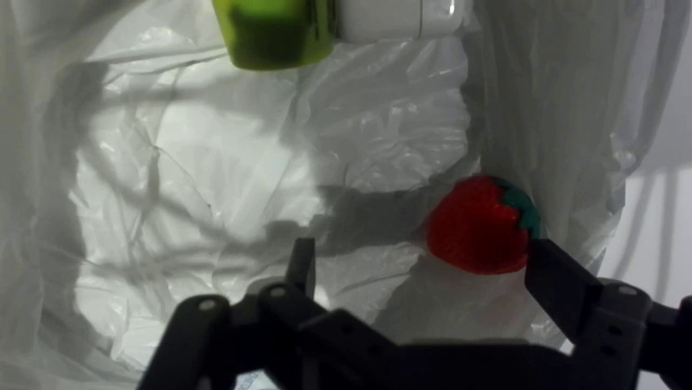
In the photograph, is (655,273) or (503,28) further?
(655,273)

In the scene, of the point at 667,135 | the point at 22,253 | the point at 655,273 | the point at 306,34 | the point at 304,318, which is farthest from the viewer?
the point at 655,273

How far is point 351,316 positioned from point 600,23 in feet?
0.397

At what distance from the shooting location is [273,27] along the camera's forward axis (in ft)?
0.405

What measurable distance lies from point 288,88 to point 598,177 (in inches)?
4.88

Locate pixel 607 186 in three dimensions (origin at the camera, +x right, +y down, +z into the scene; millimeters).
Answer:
(94, -4, 144)

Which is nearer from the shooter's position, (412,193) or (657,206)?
(412,193)

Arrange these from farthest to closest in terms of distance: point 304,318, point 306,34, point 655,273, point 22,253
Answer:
point 655,273, point 22,253, point 306,34, point 304,318

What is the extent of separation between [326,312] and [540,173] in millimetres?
119

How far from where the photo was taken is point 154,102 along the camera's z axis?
0.522 ft

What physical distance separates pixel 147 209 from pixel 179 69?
0.064 m

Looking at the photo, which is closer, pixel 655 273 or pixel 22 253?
pixel 22 253

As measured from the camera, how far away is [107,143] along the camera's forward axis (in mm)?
163

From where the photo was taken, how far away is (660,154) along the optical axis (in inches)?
8.14

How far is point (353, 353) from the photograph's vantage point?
3.30 inches

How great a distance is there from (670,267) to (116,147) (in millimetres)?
309

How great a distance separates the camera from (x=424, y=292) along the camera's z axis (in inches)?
8.33

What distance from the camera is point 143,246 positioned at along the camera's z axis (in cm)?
18.4

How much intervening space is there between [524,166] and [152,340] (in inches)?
7.93

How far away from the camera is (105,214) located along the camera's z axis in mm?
175

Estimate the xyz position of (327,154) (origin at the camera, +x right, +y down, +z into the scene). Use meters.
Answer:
(-0.009, -0.019, 0.179)

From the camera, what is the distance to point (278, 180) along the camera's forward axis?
0.180 metres

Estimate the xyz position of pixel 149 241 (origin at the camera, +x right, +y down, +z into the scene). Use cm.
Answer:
(-9.2, 2.1, 18.4)
